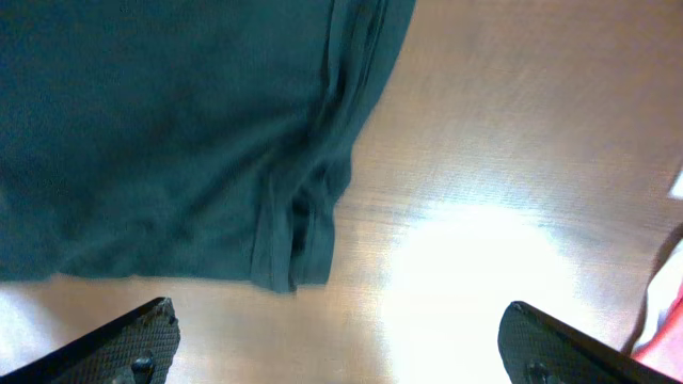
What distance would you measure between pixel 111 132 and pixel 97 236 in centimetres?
9.8

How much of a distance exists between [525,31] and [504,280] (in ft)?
0.688

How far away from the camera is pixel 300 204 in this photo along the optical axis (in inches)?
11.52

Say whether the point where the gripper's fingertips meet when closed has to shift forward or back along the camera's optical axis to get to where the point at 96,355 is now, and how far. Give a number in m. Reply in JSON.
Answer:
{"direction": "back", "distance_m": 0.031}

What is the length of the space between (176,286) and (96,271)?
2.97 inches

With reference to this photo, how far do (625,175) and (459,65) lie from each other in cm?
16.9

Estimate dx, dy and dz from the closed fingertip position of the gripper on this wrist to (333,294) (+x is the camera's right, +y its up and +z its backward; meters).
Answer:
(-0.004, -0.063, -0.232)

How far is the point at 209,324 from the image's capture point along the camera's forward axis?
1.121ft

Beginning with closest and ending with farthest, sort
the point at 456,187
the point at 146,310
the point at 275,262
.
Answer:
the point at 146,310 < the point at 456,187 < the point at 275,262

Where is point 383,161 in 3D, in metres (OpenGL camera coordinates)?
(0.037, 0.024, -0.281)

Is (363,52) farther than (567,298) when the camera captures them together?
No

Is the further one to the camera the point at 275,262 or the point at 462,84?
the point at 275,262

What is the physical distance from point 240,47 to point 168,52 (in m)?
0.055

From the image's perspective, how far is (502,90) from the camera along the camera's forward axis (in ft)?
0.853

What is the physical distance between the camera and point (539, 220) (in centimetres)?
29.6

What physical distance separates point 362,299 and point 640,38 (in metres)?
0.298

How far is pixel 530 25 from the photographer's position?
24.4 cm

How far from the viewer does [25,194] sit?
29.7 cm

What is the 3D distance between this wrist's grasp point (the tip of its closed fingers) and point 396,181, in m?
0.202

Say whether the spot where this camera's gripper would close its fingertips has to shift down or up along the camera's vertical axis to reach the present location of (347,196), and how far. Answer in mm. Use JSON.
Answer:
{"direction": "up", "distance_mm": 30}

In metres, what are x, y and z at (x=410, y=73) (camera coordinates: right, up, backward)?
(0.054, 0.088, -0.257)

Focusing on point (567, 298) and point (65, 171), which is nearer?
point (65, 171)

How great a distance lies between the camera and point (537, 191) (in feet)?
0.941

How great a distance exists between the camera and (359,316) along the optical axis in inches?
13.16

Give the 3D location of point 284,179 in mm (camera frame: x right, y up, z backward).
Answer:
(-44, 9, -285)

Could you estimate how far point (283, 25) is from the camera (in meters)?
0.248

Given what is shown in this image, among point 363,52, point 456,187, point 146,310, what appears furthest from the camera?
point 456,187
